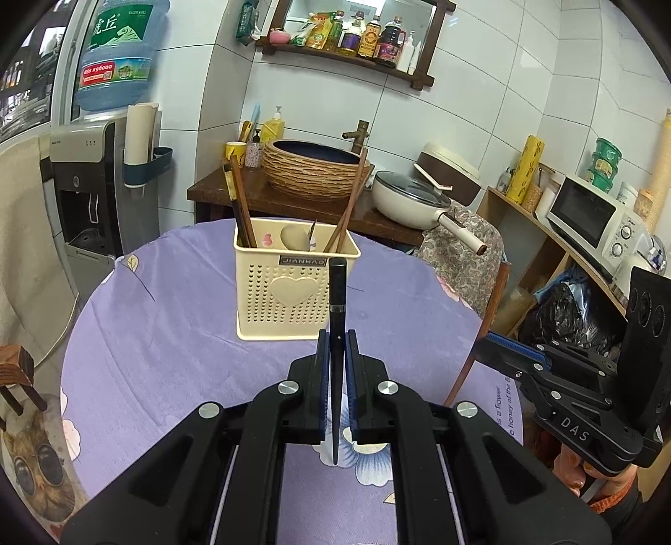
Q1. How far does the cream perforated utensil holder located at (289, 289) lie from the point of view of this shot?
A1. Close to 299 millimetres.

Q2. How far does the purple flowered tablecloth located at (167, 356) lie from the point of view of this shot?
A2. Close to 273 millimetres.

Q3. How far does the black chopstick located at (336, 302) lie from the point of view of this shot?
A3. Close to 109 millimetres.

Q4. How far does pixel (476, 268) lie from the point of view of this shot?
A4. Close to 878 millimetres.

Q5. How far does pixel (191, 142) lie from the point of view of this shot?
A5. Close to 667 millimetres.

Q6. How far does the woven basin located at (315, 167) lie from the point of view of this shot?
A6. Close to 710 millimetres.

